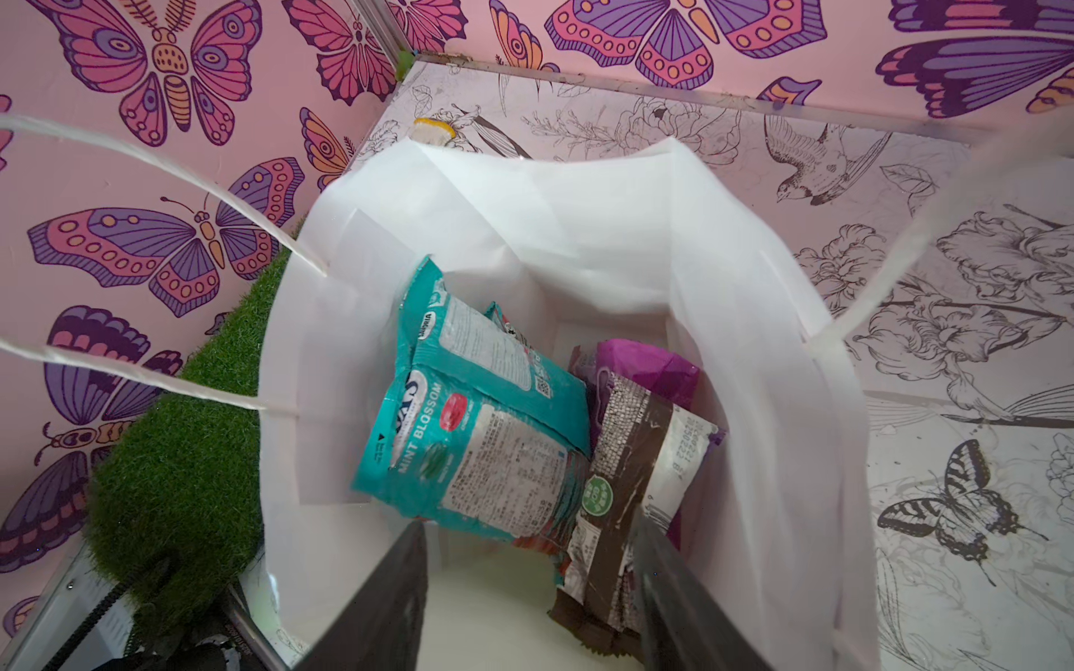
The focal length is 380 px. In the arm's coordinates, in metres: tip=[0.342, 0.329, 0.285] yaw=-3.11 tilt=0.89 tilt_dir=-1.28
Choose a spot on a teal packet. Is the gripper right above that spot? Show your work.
Teal packet: at (483, 441)
Spot straight below the gripper: (587, 522)
Gap right in the image ≈ -0.047 m
Gap up in the image ≈ 0.034 m
Image right, in the arm's axes = (cos(yaw), sin(yaw)) = (cos(-3.11), sin(-3.11)) = (-1.000, -0.032)
Image up, in the arm's axes = (-sin(yaw), cos(yaw)) = (0.032, -1.000)
Move = gap right · image right + gap up · image up = -0.047 · (-1.000, -0.032) + 0.034 · (0.032, -1.000) = (0.048, -0.032) m
Goal = tip + move = (0.342, 0.329) + (0.048, -0.032) = (0.390, 0.297) m
Length of the move = √(0.048² + (-0.032)²) = 0.058 m
Lined up (within 0.02 m)? 0.058 ≥ 0.02, so no
